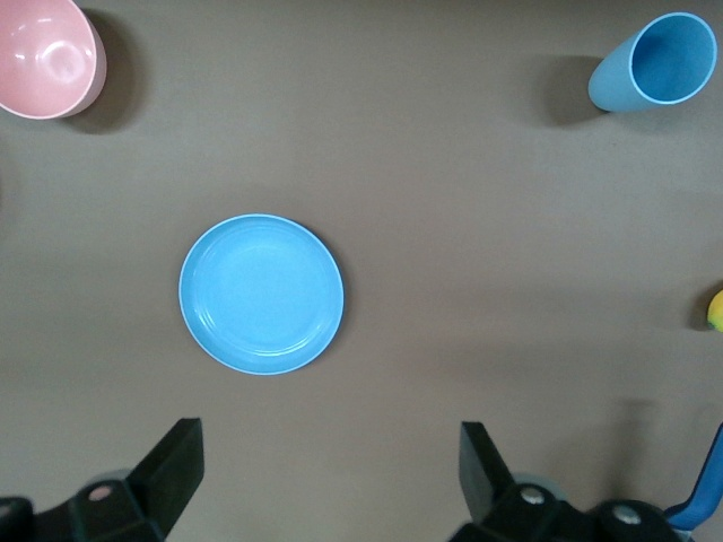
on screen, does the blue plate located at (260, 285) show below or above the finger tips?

above

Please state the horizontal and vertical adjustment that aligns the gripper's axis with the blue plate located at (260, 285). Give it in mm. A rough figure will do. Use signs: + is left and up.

[+114, +1]

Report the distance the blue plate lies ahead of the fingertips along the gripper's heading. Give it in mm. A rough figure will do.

381

